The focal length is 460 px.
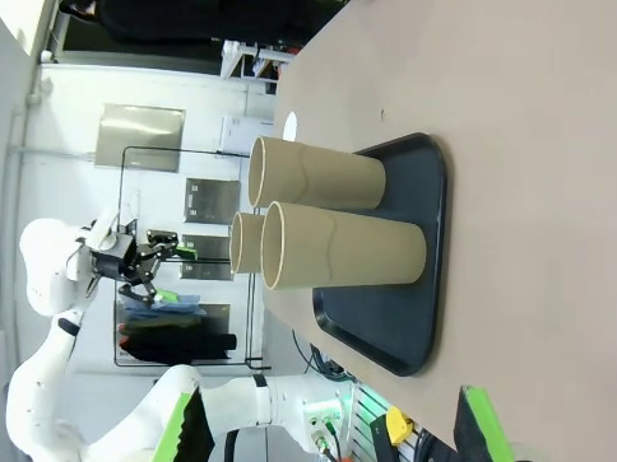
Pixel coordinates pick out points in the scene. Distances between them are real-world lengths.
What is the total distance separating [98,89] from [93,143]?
0.538 m

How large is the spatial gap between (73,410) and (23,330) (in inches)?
35.37

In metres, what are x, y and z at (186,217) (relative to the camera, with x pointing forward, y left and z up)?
(4.175, 1.121, 0.139)

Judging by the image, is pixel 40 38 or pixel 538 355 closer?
pixel 538 355

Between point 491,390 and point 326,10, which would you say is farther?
point 326,10

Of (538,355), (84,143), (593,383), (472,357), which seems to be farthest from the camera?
(84,143)

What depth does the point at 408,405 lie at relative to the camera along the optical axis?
1.560ft

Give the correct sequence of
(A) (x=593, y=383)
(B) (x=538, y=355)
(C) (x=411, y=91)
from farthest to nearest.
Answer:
(C) (x=411, y=91), (B) (x=538, y=355), (A) (x=593, y=383)

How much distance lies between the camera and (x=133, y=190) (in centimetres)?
405.7

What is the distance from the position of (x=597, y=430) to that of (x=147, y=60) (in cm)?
470.6

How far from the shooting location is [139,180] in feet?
13.382

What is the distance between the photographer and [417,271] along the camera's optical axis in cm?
47.3

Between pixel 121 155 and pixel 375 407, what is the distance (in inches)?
151.97

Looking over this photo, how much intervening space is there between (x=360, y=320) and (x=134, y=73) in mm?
4269

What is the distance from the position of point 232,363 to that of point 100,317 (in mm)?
1316

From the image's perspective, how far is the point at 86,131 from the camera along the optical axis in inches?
156.29

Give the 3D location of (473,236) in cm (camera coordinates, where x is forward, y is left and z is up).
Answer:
(40.2, -15.0, -0.3)

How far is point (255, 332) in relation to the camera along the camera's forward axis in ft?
13.830

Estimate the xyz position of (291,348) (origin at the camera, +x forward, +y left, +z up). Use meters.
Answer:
(3.720, 0.144, -0.961)

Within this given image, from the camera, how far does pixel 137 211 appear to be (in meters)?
4.056

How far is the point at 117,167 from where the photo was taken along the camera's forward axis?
403.3cm

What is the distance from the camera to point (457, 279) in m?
0.422
